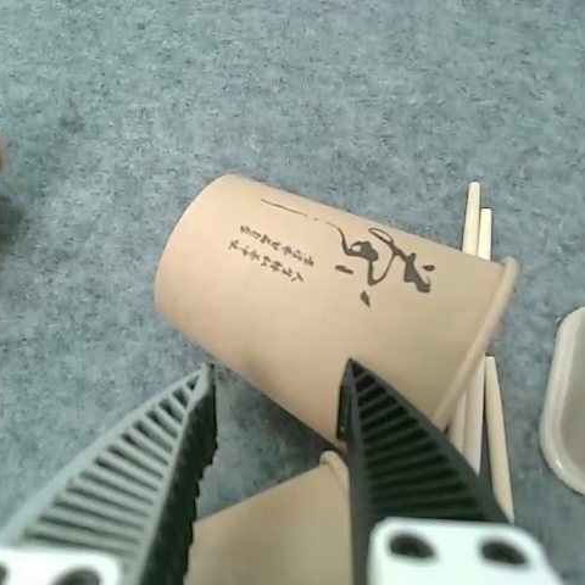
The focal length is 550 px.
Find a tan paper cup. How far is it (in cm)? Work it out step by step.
Pixel: (289, 285)
Opposite edges: (158, 270), (474, 366)
Apparent span = √((474 − 158)² + (366 − 270)²) = 330 px
Actual span ≈ 8.8 cm
Depth = focal length × actual span / apparent span = 550 × 8.8 / 330 = 14.7 cm
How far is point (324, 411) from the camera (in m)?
0.142
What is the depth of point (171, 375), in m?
0.195
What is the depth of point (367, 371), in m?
0.127
